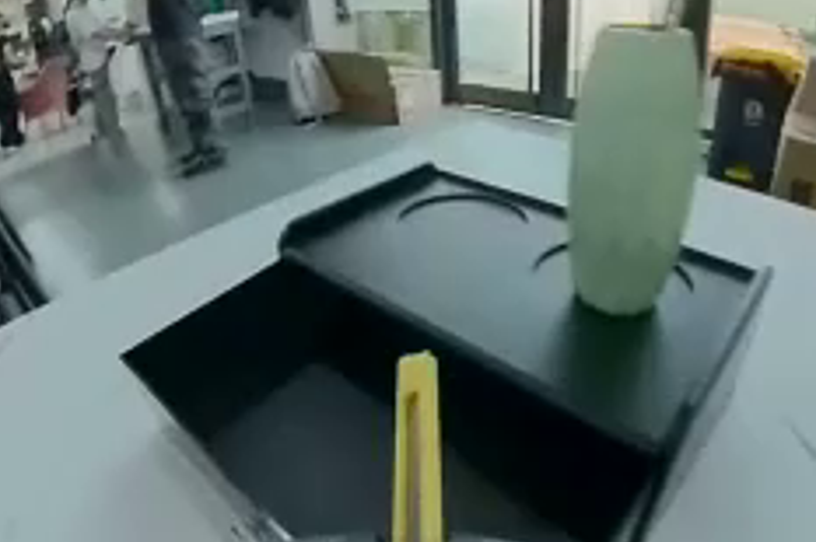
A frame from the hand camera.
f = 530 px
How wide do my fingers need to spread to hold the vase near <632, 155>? That'd be about 5.3 cm.
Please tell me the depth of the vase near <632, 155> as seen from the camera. Depth: 20.1 cm.
